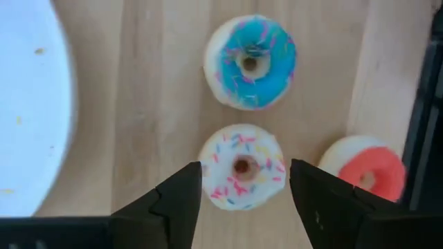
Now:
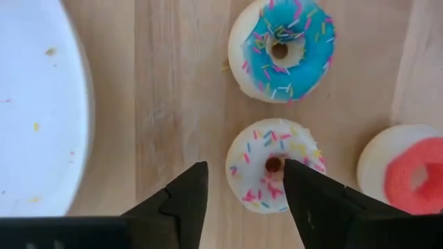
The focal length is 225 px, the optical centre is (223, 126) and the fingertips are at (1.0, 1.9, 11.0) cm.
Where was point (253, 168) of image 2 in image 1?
[221, 167]
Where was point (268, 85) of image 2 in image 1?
[237, 93]
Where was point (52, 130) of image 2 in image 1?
[34, 124]
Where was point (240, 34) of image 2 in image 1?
[214, 47]
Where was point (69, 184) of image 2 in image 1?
[46, 176]
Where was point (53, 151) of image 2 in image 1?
[33, 144]
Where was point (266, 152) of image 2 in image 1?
[234, 153]
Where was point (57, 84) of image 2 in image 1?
[43, 82]
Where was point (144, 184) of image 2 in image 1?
[120, 180]
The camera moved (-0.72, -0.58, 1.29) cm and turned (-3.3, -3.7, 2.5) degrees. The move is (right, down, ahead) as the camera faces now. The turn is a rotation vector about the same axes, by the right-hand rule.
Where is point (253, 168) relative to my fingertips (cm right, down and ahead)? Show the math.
In image 1: (221, 167)
Lens distortion: small
Corrected for the turn = (221, 167) rotated by (3.3, 3.7, -2.5) degrees = (237, 154)
Disparity in x = 237 - 253 = -16 px
Pixels from centre = 237 - 223 = 14 px
Depth = (focal length * move right - pixels from centre * move ahead) / disparity = (225 * (-0.72) - 14 * 1.29) / (-16) = (-162 - 18.06) / (-16) = -180.06 / (-16) = 11.3 cm
Right of the camera = (x - centre x) * depth / focal length = (253 - 223) * 11.3 / 225 = 1.5 cm
Down from the camera = (y - centre y) * depth / focal length = (168 - 126) * 11.3 / 225 = 2.1 cm
From the fingertips = (right, down, depth) - fingertips = (1.5, 2.1, 11.3) - (1.0, 1.9, 11.0) = (0.5, 0.2, 0.3) cm
Between the fingers? yes
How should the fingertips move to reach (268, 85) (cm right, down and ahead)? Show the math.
In image 1: (237, 93)
Lens distortion: small
Corrected for the turn = (237, 93) rotated by (3.3, 3.7, -2.5) degrees = (250, 78)
Disparity in x = 250 - 268 = -18 px
Pixels from centre = 250 - 223 = 27 px
Depth = (focal length * move right - pixels from centre * move ahead) / disparity = (225 * (-0.72) - 27 * 1.29) / (-18) = (-162 - 34.83) / (-18) = -196.83 / (-18) = 10.9 cm
Right of the camera = (x - centre x) * depth / focal length = (268 - 223) * 10.9 / 225 = 2.2 cm
Down from the camera = (y - centre y) * depth / focal length = (85 - 126) * 10.9 / 225 = -2.0 cm
From the fingertips = (right, down, depth) - fingertips = (2.2, -2.0, 10.9) - (1.0, 1.9, 11.0) = (1.2, -3.9, -0.1) cm
Between the fingers? no
